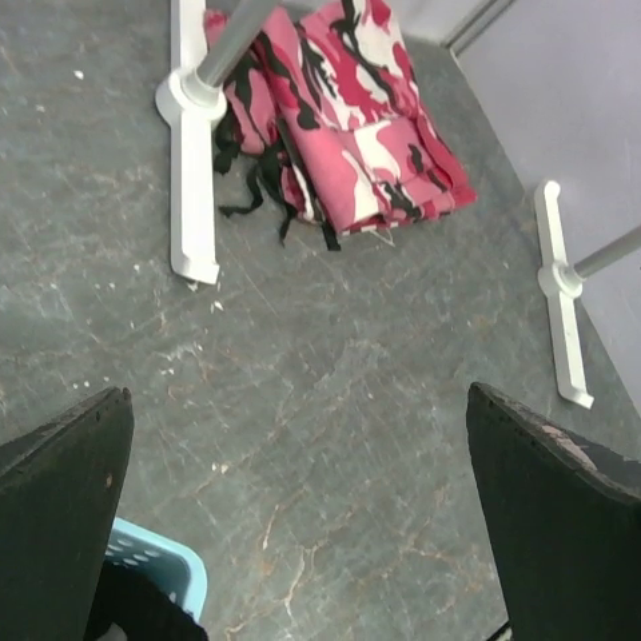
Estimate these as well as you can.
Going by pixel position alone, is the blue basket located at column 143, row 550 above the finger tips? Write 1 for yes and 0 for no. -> 0
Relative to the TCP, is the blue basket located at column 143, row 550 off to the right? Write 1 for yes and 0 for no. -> 0
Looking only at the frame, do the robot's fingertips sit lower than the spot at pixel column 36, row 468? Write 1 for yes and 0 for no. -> 0
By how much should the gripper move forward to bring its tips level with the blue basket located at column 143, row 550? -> 0.015 metres
